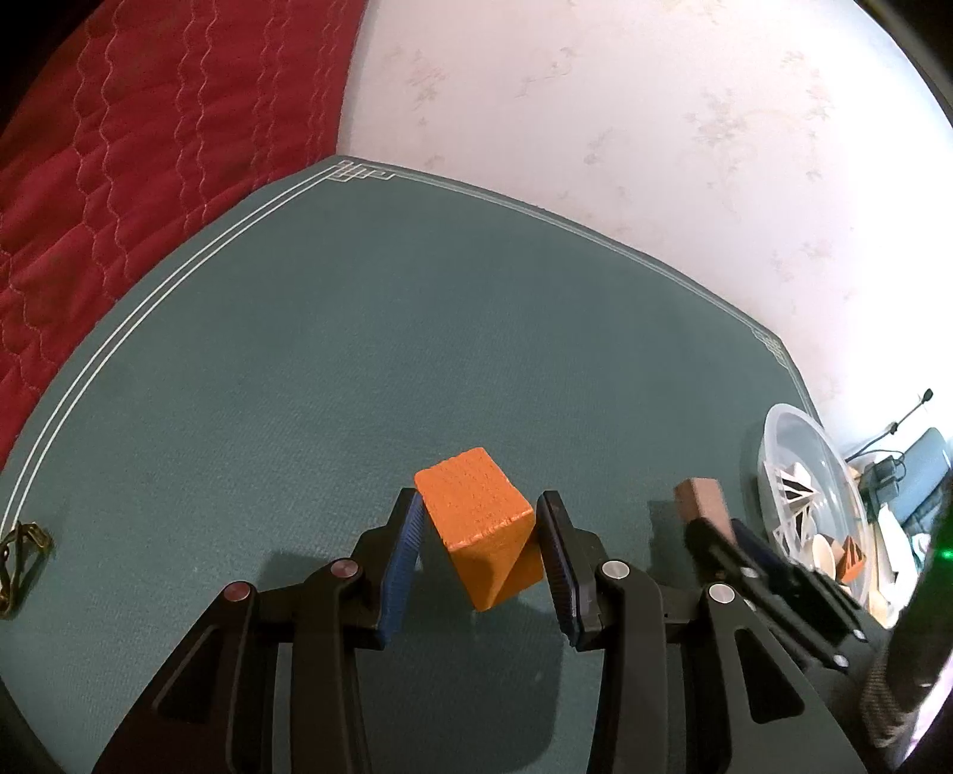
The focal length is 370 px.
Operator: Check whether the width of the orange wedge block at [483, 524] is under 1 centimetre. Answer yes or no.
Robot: no
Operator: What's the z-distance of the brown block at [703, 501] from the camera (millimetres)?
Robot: 161
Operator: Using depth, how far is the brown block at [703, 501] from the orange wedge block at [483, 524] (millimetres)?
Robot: 132
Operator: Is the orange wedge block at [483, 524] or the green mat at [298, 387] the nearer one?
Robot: orange wedge block
